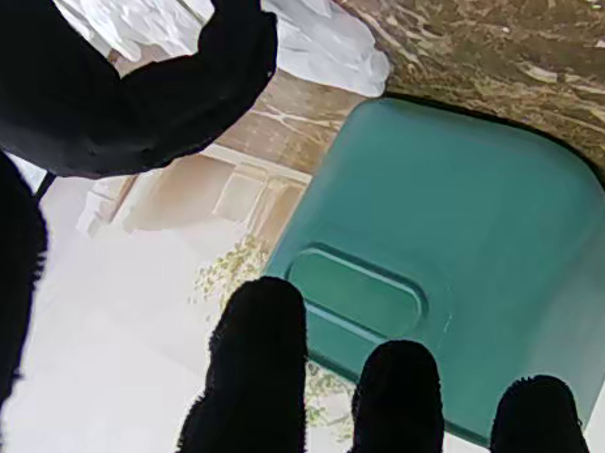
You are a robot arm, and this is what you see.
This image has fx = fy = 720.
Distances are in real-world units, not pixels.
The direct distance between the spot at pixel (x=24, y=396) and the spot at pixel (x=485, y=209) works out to 935 mm.
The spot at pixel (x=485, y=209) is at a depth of 327 mm.
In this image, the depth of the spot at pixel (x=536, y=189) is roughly 328 mm.
